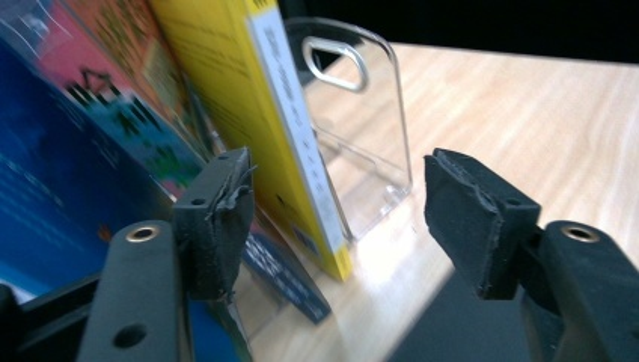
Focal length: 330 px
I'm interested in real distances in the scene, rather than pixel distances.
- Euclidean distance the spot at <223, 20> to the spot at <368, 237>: 8 inches.
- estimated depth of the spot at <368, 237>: 11 inches.
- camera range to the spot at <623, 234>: 9 inches.
